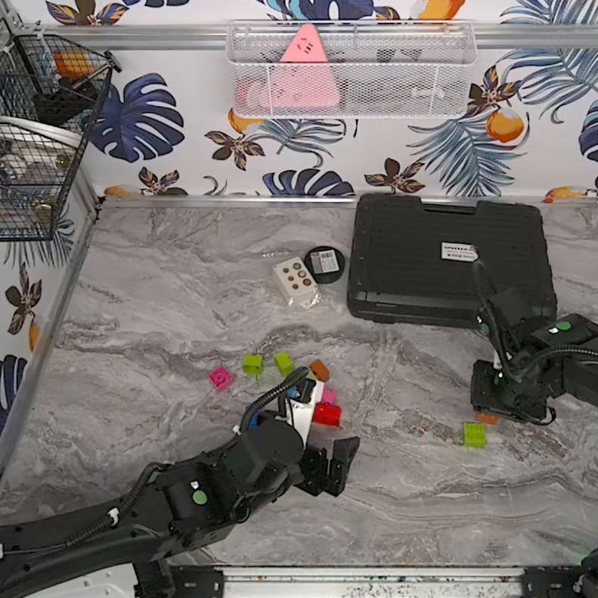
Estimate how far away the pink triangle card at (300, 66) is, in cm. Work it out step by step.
Real size ≈ 12.4 cm
Edge pixels: (300, 27), (300, 106)
Apparent size = 106 - 27 = 79 px
Focal length ≈ 560 px
Distance = focal length × real size / apparent size = 560 × 12.4 / 79 = 87.9 cm
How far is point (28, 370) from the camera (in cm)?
103.7
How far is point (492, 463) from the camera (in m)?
0.89
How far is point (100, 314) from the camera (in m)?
1.06
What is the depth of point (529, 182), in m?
1.25
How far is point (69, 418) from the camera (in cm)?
93.3
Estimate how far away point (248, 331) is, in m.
1.04
